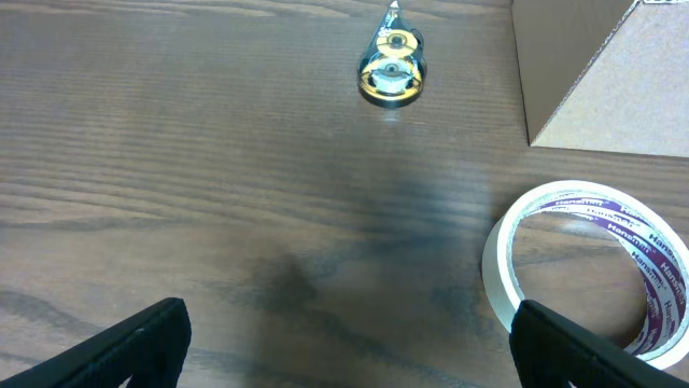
move to the box at [604, 47] in tool frame: Right: 112 mm, up: 63 mm, forward: 92 mm
